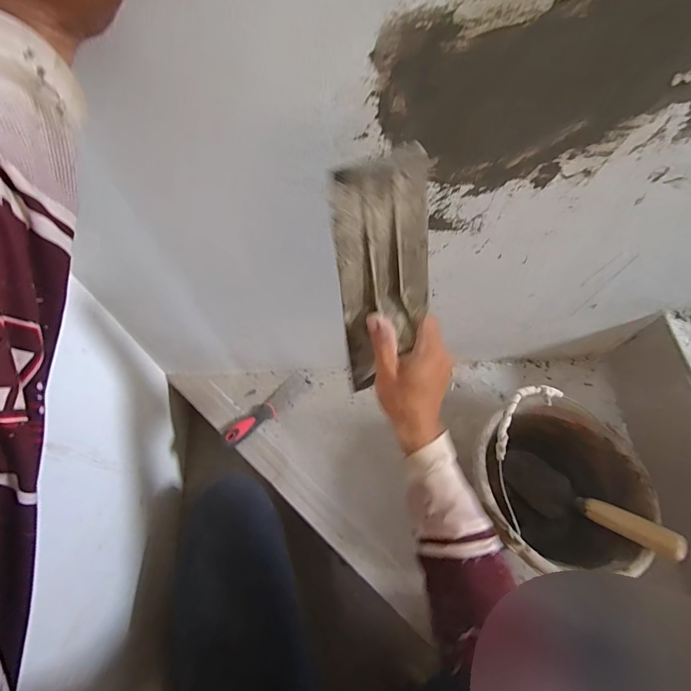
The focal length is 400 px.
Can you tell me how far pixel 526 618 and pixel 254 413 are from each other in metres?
0.642

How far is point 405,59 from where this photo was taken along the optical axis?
1.007ft

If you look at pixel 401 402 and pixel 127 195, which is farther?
pixel 127 195

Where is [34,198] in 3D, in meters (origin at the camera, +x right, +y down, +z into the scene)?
(-0.189, -0.090, 0.242)

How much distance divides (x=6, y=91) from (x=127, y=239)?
0.973 ft

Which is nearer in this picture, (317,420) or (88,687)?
(88,687)

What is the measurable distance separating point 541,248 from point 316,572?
70.8 cm

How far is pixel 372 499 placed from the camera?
0.723m

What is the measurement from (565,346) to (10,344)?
33.35 inches

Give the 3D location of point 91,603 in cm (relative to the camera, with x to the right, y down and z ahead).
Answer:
(-32.6, 33.2, 51.1)

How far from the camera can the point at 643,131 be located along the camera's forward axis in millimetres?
374

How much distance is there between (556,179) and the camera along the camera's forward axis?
16.54 inches

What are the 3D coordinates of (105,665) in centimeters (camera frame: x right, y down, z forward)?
(-32.0, 42.7, 53.0)

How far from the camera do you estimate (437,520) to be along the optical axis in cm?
38.3

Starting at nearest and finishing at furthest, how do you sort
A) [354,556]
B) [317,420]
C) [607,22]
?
1. [607,22]
2. [354,556]
3. [317,420]

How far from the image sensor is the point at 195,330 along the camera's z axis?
69.5 cm

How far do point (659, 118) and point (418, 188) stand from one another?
9.30 inches

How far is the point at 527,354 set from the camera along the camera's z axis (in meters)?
0.811

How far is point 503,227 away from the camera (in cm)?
48.0

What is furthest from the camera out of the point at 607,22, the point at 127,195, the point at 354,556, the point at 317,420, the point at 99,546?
the point at 317,420

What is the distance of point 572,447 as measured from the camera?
0.654 meters

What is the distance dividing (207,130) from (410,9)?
30.3 cm

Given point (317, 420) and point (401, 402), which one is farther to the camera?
point (317, 420)
